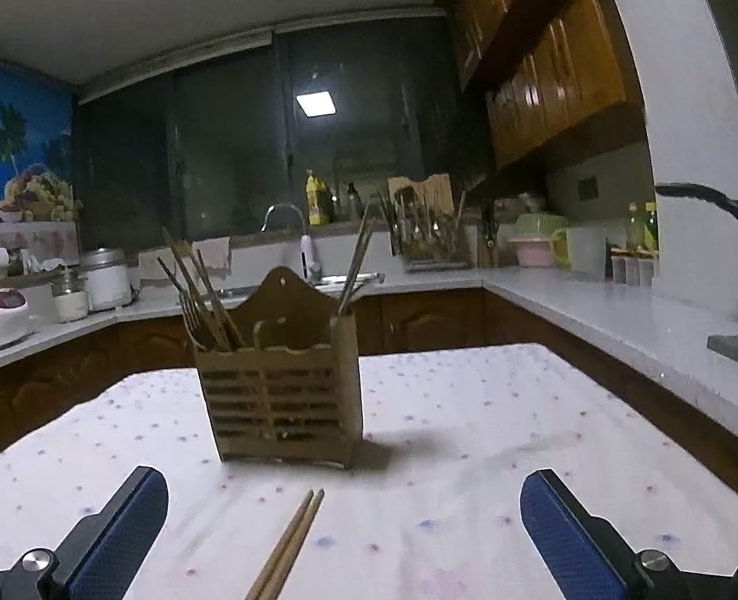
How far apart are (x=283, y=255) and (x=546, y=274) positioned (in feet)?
3.953

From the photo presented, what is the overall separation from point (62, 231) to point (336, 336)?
2403 millimetres

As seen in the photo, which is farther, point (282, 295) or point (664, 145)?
point (664, 145)

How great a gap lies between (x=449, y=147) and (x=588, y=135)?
3.166 feet

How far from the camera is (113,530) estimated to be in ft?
0.221

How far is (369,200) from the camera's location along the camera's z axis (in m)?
2.079

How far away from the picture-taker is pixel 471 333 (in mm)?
1463

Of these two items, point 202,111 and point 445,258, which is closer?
point 445,258

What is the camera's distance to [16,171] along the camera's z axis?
1.566 m

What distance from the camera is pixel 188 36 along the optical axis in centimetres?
191.1

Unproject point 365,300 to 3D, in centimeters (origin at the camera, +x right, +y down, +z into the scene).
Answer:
(-1.3, 0.0, 146.4)

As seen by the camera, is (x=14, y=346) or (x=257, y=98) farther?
(x=257, y=98)

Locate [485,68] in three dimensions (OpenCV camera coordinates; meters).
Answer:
(0.519, -1.025, 1.616)

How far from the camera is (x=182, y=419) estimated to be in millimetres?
508

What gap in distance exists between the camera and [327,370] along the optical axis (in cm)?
35.7

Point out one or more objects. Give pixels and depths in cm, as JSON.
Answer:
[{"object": "table", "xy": [471, 564], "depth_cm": 22.3}]

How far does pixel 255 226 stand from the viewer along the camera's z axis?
2.148 m

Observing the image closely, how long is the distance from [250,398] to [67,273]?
1661 mm
